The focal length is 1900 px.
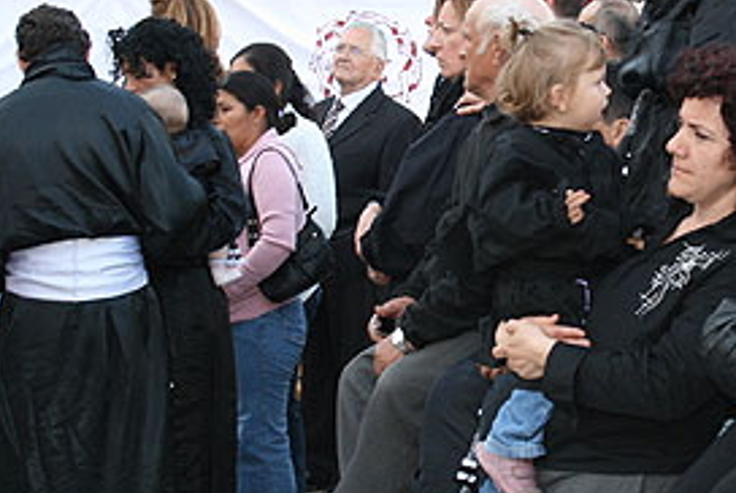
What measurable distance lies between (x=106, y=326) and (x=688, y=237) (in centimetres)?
258

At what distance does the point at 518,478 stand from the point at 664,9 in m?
1.54

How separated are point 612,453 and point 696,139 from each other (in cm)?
75

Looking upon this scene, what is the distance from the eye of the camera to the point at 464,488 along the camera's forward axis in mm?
5284

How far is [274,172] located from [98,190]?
1248mm

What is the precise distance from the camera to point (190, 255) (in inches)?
263

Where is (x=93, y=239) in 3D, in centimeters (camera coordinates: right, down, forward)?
(-90, -2, 636)

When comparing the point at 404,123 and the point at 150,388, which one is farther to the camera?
the point at 404,123

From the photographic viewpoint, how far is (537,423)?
14.6 ft

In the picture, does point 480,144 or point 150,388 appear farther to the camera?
point 150,388

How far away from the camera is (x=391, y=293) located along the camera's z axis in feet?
21.0

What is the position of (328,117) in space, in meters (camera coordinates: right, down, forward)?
(-0.18, -0.59, 8.73)

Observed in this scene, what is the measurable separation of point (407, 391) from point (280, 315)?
6.15 feet

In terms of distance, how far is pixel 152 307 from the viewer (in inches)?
258

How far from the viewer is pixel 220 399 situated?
692 cm

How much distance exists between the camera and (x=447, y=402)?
5.36 meters

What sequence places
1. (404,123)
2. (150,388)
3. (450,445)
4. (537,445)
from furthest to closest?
1. (404,123)
2. (150,388)
3. (450,445)
4. (537,445)

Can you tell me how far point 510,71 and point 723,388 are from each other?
1109 millimetres

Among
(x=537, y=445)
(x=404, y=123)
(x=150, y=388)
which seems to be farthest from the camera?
(x=404, y=123)

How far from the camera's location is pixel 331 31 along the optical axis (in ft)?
40.5

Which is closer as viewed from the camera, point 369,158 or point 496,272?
point 496,272

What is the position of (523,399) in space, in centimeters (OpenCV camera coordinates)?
(37, 37, 456)

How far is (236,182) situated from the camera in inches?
273
